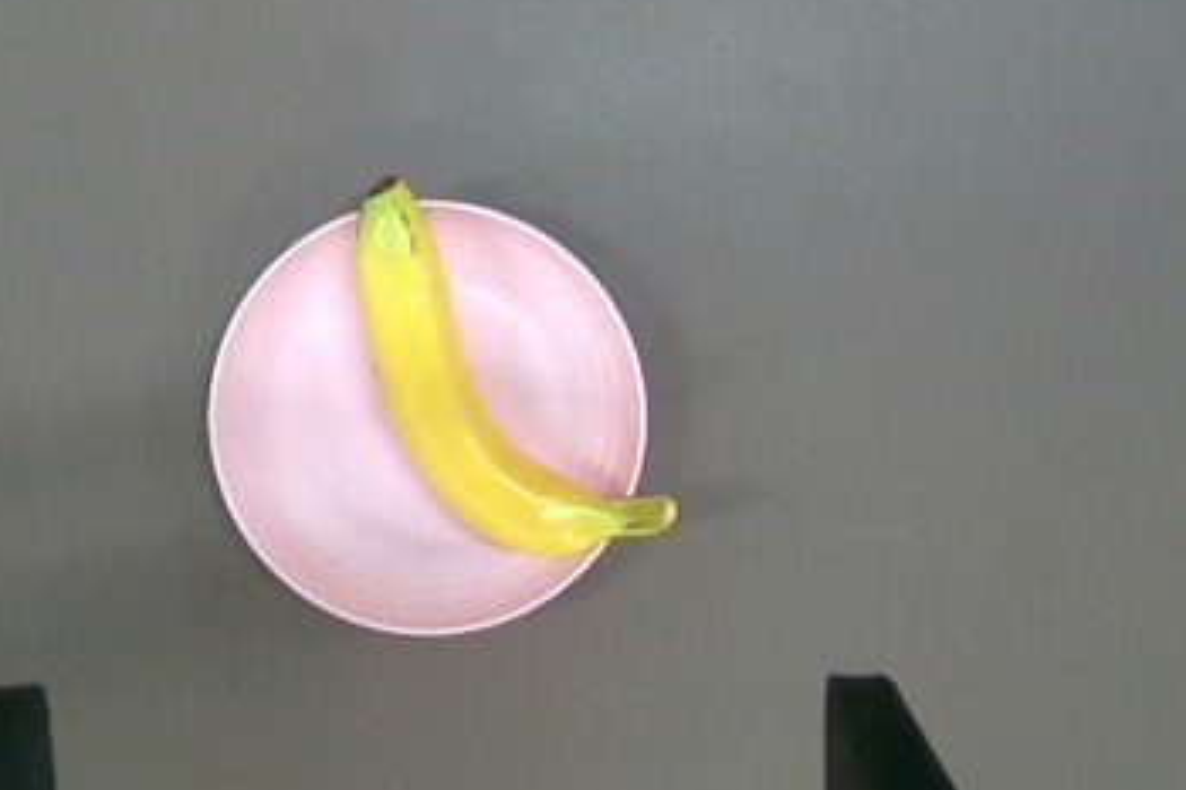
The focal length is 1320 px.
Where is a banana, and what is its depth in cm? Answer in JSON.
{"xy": [513, 500], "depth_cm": 57.6}
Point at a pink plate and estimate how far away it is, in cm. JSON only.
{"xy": [326, 493], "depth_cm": 60.7}
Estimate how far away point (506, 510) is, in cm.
57.6
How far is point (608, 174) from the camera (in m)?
0.610
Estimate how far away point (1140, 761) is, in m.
0.620
